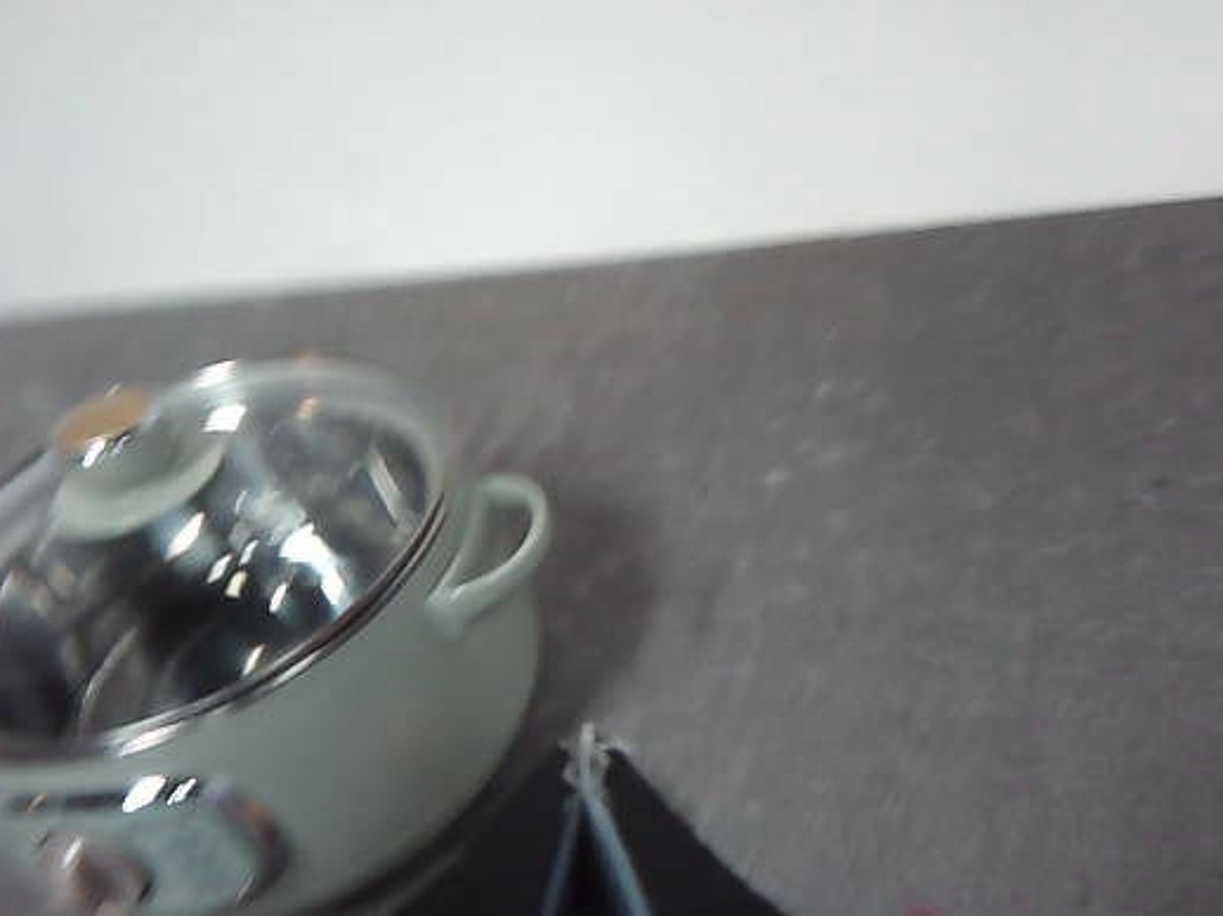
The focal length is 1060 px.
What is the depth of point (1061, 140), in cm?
67.5
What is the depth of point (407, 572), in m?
0.385
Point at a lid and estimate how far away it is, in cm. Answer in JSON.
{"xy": [81, 560], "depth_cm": 50.1}
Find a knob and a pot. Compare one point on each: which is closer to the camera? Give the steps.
Knob: at (100, 879), depth ≈ 38.2 cm
Pot: at (223, 655), depth ≈ 54.6 cm
Depths: 38.2 < 54.6
Closer to the camera: knob
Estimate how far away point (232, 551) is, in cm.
52.5
